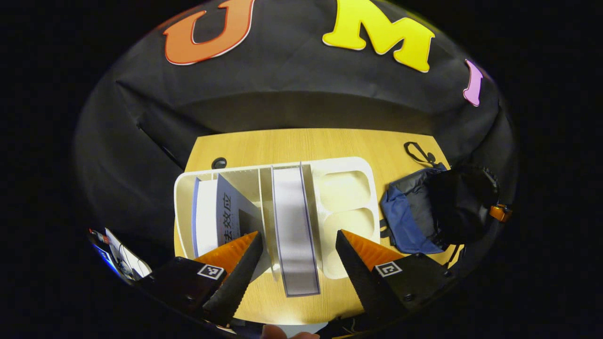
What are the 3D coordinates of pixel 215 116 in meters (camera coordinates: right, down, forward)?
(-0.269, -0.197, 0.383)

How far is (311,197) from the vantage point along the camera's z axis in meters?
0.205

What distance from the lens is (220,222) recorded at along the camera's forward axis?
126mm

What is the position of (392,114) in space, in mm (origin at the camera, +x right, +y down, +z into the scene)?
(317, -223, 413)

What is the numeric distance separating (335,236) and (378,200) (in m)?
0.254

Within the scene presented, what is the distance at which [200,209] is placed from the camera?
126 mm

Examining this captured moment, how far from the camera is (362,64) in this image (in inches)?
9.82

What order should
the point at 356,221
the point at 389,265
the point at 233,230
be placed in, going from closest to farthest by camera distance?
1. the point at 389,265
2. the point at 233,230
3. the point at 356,221

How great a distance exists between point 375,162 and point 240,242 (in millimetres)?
451

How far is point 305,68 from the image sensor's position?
0.888ft

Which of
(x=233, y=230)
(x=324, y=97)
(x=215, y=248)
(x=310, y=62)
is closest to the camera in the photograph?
(x=215, y=248)

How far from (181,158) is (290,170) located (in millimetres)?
677

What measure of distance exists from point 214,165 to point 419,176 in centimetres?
63.1

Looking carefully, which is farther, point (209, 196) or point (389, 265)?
point (209, 196)

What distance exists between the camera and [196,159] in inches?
16.73

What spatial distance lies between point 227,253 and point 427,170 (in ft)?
1.692

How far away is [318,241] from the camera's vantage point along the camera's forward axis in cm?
18.4

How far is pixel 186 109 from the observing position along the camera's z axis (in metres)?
0.321

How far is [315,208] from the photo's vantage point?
19.5 centimetres

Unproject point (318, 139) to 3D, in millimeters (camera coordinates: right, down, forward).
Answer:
(59, -119, 479)

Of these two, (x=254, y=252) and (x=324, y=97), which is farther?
(x=324, y=97)

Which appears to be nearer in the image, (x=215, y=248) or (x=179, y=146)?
(x=215, y=248)

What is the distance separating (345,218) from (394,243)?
248 millimetres
